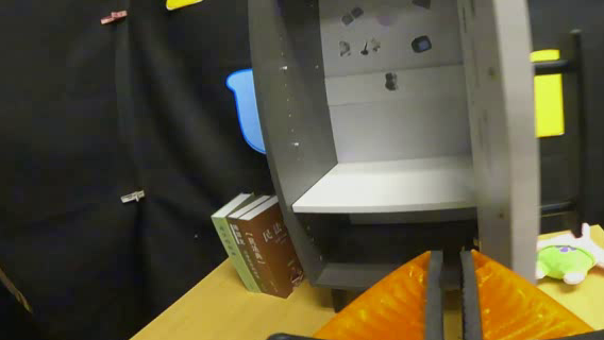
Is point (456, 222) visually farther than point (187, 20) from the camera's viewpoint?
No

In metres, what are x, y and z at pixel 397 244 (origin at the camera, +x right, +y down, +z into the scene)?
(0.197, 0.194, 0.742)

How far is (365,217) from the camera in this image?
0.875m

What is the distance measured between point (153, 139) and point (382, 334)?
115.5cm

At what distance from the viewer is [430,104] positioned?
0.729 meters

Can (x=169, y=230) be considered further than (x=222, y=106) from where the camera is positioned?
Yes

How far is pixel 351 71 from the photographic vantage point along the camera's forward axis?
77.7 centimetres

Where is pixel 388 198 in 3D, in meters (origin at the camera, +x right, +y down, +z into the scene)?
(0.146, 0.056, 0.588)

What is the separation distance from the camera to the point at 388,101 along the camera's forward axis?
76.7cm

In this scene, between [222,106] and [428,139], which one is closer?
[428,139]

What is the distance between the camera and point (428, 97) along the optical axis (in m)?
0.724

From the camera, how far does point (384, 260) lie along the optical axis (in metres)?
0.689

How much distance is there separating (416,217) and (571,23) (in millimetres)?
813

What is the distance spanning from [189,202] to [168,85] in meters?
0.426

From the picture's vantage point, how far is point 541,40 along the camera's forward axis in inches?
30.21

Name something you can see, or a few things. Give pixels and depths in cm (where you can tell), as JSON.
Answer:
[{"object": "dark upright bar", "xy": [575, 124]}, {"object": "grey cabinet", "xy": [291, 61], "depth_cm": 65.7}, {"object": "wooden table", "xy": [206, 337]}]

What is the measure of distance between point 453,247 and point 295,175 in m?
0.362

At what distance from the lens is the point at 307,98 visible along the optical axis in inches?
28.58
